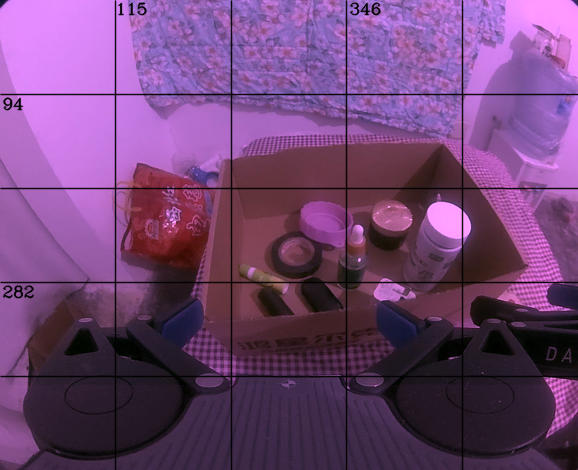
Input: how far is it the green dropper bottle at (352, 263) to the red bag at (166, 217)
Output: about 595 mm
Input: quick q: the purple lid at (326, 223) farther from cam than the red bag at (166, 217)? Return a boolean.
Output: false
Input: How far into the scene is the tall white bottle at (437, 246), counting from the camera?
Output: about 241 mm
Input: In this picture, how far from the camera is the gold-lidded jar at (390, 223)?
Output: about 329 mm
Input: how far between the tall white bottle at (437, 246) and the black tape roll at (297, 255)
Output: about 184 mm
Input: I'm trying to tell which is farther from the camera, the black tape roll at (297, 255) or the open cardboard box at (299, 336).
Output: the black tape roll
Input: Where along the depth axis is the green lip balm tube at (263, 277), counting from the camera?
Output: about 325 mm
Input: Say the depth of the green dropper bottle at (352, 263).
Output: about 283 mm
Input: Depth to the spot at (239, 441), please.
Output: about 40 mm
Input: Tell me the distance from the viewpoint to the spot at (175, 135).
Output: about 1010 mm
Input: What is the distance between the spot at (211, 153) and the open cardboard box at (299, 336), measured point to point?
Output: about 1023 mm
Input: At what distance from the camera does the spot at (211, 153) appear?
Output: about 1088 mm
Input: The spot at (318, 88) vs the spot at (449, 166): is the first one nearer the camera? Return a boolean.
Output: false
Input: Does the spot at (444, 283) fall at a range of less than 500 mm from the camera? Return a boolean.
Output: true
